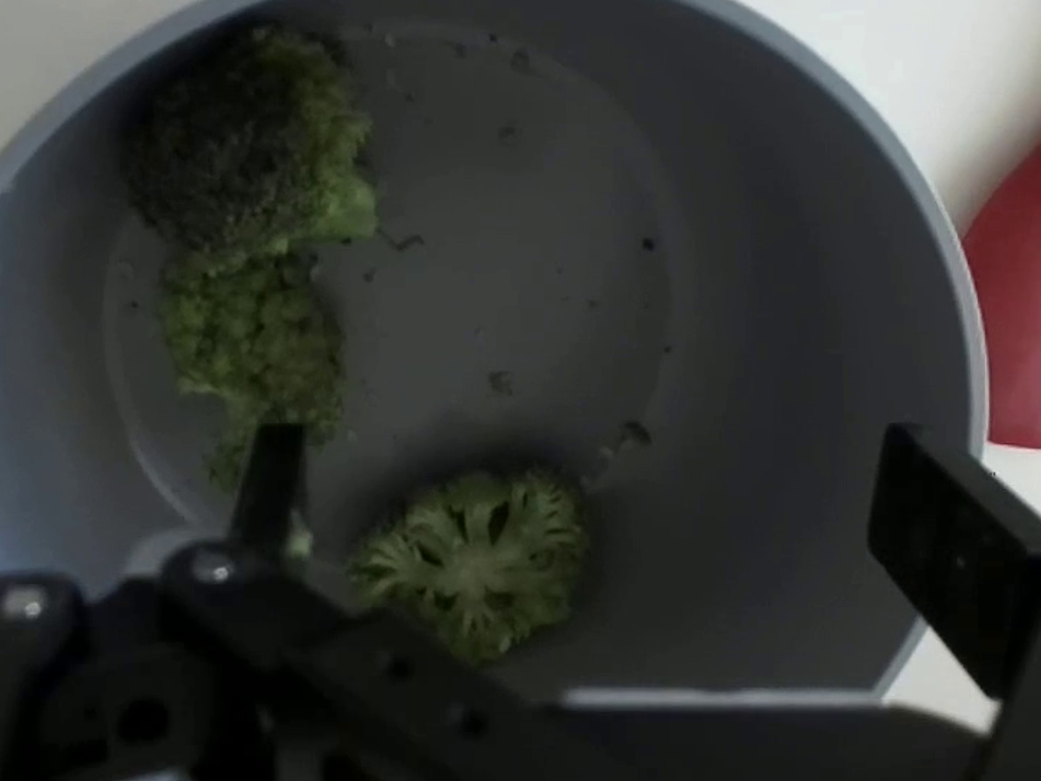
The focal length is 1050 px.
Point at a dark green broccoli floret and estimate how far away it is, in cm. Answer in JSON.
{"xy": [245, 186], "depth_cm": 21.9}
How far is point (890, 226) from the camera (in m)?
0.194
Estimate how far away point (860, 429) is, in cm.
23.8
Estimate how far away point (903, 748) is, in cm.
9.0
